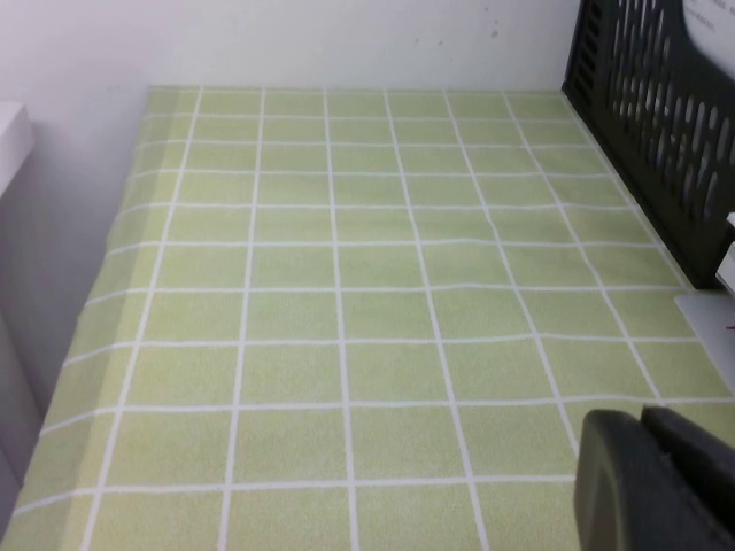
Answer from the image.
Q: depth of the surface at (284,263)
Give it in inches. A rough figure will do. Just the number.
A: 16
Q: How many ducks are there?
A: There are no ducks in view.
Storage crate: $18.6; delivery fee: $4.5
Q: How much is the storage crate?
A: The storage crate costs $18.6.
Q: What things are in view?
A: A black slotted basket, a white wall and part of a dark gripper.
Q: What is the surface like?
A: Light green with a white grid.
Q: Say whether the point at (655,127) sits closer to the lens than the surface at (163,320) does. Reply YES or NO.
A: NO
